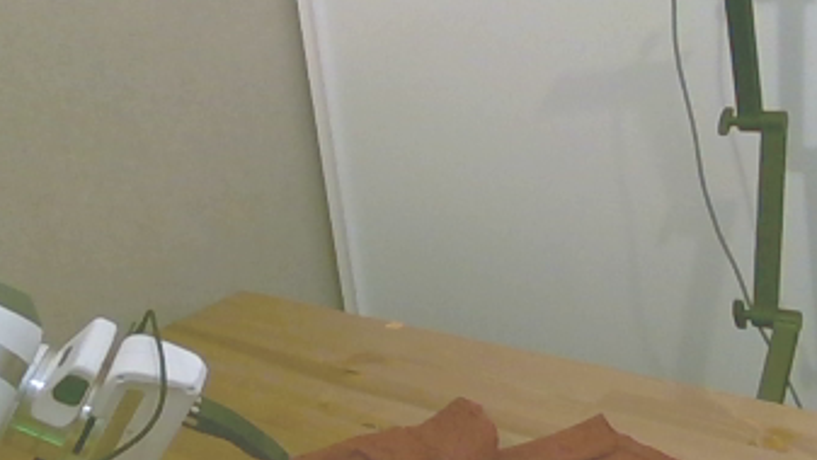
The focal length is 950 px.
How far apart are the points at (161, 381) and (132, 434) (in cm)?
7.2
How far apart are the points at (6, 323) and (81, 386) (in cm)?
9.2
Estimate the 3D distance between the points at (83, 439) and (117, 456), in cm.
4.0
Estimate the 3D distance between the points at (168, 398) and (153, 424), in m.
0.034
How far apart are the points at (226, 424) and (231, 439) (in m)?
0.013
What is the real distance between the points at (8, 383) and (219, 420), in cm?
18.4
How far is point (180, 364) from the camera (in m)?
0.777
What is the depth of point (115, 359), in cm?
76.4
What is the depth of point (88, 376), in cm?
75.1
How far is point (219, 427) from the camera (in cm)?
80.2
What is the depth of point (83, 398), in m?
0.761
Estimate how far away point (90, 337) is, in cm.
77.3
